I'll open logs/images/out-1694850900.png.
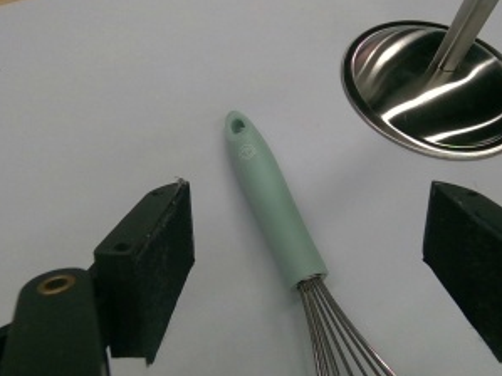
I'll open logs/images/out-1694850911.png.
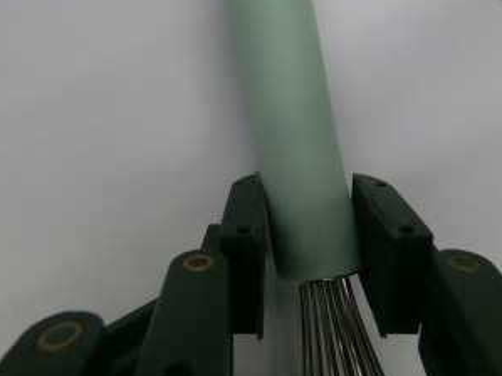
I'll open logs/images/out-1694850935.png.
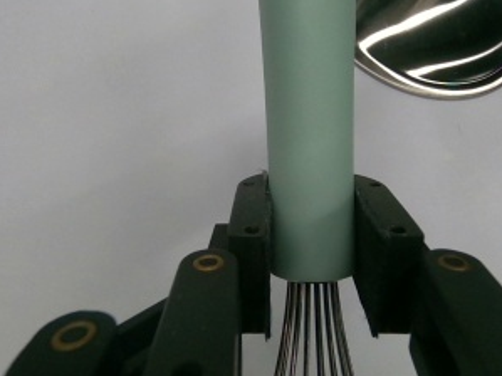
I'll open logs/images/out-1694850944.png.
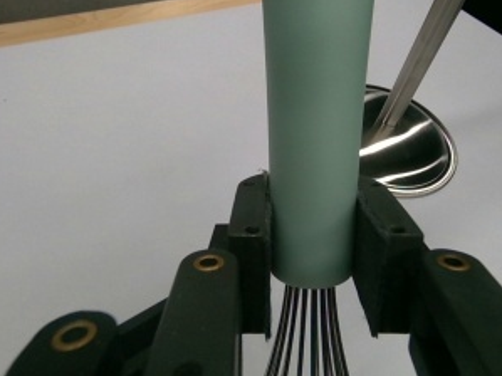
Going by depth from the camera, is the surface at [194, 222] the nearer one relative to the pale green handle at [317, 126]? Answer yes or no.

no

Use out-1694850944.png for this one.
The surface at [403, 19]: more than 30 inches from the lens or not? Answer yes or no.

no

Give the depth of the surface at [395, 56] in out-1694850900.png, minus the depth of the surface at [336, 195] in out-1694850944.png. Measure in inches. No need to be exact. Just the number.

8

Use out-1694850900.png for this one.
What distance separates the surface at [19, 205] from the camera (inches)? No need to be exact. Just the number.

9

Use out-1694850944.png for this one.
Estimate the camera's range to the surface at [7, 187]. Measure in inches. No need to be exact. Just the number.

11

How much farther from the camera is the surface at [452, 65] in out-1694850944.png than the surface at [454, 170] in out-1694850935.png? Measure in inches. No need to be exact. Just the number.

9

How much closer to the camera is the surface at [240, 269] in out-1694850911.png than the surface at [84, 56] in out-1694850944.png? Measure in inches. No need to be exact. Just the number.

12

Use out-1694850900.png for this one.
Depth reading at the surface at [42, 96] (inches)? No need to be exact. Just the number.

11

